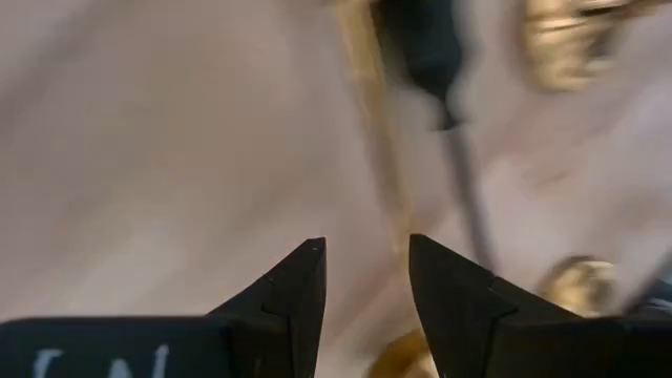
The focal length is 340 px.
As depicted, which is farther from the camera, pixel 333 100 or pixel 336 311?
pixel 336 311

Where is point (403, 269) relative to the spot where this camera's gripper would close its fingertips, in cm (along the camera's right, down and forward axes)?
(2.0, 1.7, 4.8)

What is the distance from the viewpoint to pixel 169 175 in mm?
106

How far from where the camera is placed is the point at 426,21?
12.1cm

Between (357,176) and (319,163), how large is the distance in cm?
1.7

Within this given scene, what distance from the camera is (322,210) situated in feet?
0.43

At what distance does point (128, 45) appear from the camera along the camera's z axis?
0.300ft

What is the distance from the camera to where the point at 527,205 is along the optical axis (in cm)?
17.9

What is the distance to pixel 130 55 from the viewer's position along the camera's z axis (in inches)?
3.63

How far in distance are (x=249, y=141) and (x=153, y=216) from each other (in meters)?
0.04

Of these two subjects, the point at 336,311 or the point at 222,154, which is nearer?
the point at 222,154

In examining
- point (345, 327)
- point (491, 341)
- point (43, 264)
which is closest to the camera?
point (491, 341)

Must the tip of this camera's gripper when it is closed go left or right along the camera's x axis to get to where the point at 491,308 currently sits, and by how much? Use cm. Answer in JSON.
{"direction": "right", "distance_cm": 1.8}

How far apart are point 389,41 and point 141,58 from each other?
0.08 metres

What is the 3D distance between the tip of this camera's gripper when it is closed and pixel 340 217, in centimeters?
2.9

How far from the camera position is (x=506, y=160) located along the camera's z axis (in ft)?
0.53

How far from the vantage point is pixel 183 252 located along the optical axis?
0.375ft

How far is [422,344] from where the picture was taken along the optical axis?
17.3 centimetres

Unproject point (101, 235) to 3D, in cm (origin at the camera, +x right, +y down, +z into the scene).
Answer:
(-7.3, 1.3, 10.3)

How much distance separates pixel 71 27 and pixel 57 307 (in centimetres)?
8.2

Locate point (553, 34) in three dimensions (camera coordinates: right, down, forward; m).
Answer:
(0.094, -0.069, 0.146)

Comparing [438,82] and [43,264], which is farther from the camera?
[438,82]

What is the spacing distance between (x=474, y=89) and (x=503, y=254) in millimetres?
93

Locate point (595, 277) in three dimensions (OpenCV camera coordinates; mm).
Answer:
(166, 55, 217)

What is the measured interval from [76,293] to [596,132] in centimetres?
24.5

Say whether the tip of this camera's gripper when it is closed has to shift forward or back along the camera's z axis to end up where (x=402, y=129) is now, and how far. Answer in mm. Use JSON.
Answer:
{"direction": "forward", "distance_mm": 25}

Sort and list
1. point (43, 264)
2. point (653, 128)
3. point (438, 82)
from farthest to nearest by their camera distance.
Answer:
point (653, 128)
point (438, 82)
point (43, 264)
